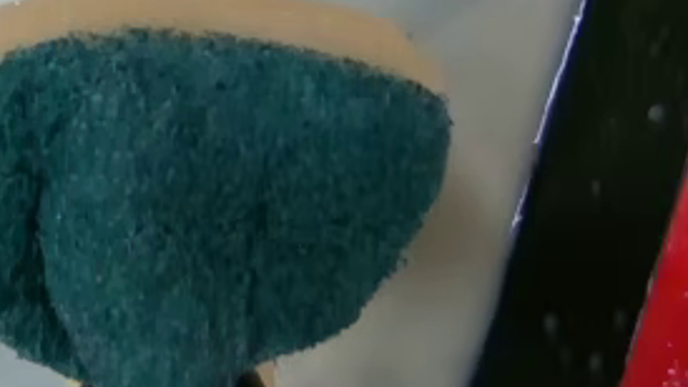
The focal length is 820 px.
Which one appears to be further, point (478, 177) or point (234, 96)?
point (478, 177)

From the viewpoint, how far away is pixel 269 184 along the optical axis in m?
0.08

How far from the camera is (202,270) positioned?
76 millimetres

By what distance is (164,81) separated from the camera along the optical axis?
0.07 meters

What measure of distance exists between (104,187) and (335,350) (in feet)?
0.40

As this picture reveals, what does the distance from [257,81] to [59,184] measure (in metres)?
0.02

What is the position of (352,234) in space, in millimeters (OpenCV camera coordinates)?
(0, 4, 83)

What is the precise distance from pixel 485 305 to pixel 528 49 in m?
0.06

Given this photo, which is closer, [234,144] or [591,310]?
[234,144]

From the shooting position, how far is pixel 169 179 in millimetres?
73

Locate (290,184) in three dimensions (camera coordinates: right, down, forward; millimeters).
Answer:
(-5, -1, 78)

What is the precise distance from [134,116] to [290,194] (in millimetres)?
17

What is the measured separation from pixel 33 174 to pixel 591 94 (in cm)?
13.4

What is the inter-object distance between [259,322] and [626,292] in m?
0.10

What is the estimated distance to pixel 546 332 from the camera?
175mm

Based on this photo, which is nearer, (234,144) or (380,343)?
(234,144)

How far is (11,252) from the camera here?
7.4 centimetres

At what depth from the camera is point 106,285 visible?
7.3 cm

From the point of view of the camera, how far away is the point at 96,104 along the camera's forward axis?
0.07 metres

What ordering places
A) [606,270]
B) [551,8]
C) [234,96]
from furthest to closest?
[551,8], [606,270], [234,96]

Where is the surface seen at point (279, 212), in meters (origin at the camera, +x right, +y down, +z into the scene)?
(-0.006, 0.002, 0.079)

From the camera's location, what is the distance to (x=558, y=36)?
0.618 ft

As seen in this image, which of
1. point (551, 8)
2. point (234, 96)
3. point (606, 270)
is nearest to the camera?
point (234, 96)
